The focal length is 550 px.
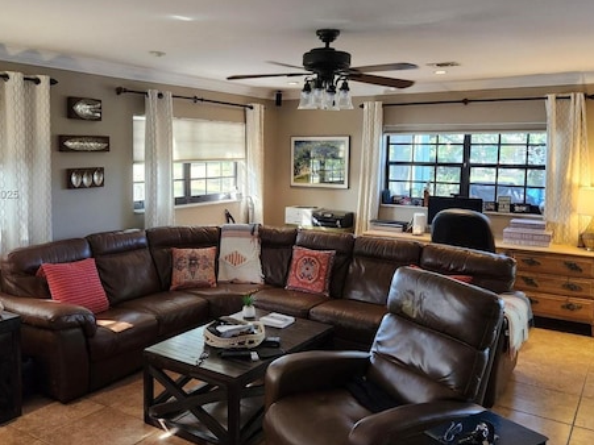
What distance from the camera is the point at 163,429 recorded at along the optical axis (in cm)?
327

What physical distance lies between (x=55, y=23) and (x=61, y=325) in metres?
1.88

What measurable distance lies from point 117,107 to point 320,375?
3344 millimetres

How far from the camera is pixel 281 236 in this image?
5152 mm

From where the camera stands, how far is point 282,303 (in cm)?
446

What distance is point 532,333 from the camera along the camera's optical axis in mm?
5264

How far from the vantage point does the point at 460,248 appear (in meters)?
4.47

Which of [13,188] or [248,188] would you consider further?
[248,188]

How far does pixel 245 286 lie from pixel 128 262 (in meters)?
1.04

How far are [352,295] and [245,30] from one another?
2363 millimetres

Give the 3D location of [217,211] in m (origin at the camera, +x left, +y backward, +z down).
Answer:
(0.93, -6.38, -0.13)

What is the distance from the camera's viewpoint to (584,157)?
5.39 meters

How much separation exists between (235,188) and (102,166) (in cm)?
212

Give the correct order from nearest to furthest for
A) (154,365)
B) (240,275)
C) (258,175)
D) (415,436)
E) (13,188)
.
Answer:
1. (415,436)
2. (154,365)
3. (13,188)
4. (240,275)
5. (258,175)

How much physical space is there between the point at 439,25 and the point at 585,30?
944 mm

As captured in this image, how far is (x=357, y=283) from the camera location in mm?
4687

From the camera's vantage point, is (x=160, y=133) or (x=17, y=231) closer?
(x=17, y=231)

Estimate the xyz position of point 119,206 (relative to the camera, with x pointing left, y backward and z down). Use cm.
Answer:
(168, -509, -16)

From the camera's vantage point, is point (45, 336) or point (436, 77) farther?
point (436, 77)

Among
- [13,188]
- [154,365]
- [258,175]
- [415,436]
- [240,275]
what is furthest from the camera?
[258,175]

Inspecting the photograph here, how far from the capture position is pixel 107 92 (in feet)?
15.9

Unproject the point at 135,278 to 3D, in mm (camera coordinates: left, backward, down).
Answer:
(1374, -4599, 472)

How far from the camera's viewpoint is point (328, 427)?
8.04 feet
